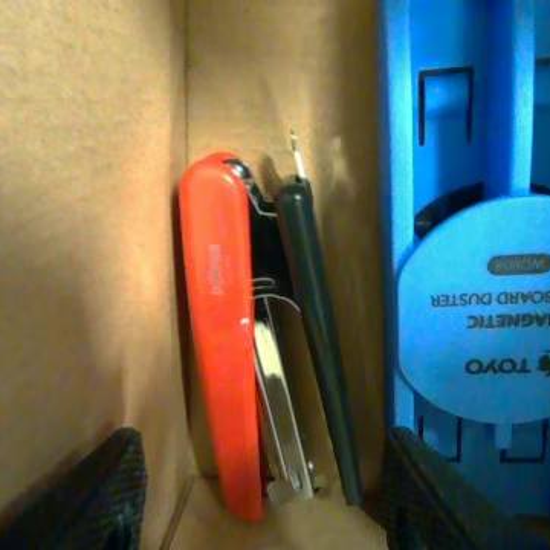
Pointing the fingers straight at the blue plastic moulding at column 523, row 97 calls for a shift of 5.0 centimetres right and 6.1 centimetres up.
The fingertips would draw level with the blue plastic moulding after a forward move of 3.0 centimetres.
